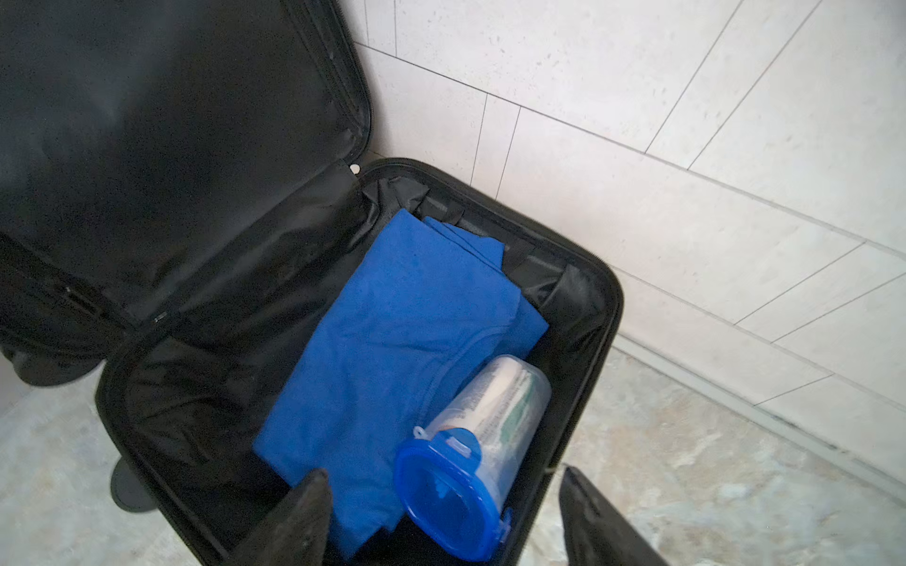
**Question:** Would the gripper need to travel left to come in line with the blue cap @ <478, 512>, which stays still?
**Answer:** nope

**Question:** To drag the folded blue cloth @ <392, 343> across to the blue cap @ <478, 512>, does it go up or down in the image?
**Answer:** down

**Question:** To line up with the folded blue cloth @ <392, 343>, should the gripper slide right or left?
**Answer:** left

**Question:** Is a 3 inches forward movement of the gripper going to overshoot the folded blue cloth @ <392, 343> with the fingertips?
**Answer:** nope

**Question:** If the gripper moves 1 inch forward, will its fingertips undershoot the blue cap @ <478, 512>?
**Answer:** yep

